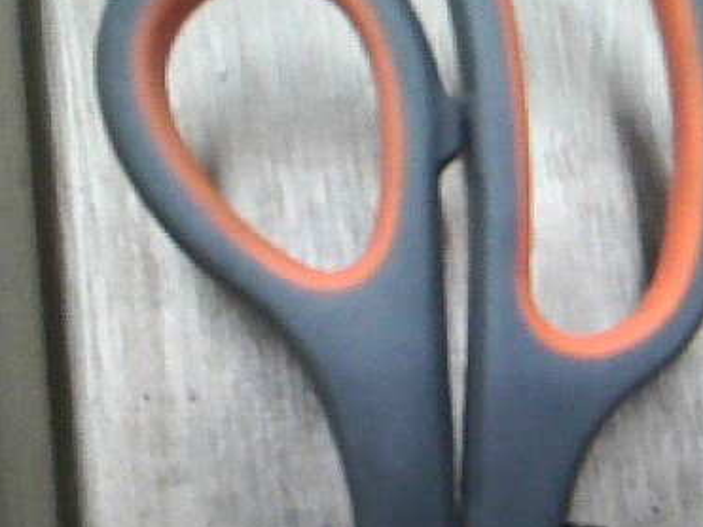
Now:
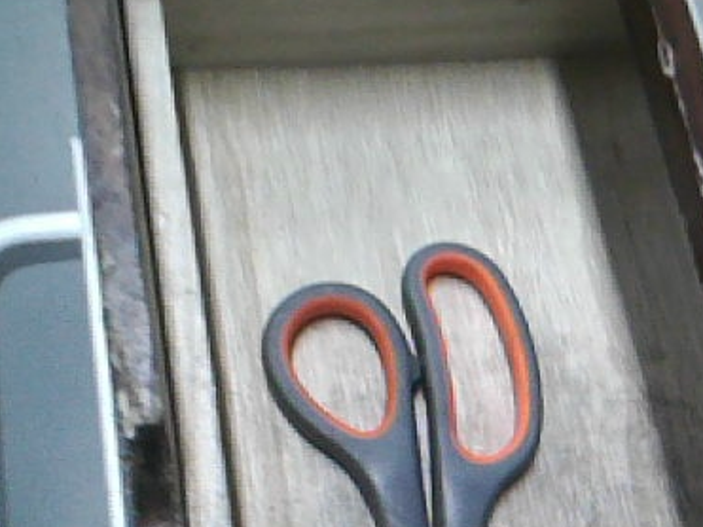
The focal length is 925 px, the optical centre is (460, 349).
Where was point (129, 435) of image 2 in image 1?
out of view
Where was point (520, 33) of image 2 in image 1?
out of view
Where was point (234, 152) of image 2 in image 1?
out of view
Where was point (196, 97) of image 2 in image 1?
out of view
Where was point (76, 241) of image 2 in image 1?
out of view
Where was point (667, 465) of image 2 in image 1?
out of view
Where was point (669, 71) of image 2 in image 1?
out of view
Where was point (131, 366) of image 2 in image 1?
out of view
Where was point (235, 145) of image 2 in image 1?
out of view
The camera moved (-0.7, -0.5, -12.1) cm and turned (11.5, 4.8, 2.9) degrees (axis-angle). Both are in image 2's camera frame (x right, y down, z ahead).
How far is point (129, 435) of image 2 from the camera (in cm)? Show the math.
Match in image 1: out of view, so can't triangulate
Depth by eye ≈ 18.5 cm
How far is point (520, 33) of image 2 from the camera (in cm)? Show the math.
Match in image 1: out of view, so can't triangulate
Depth by eye ≈ 29.6 cm
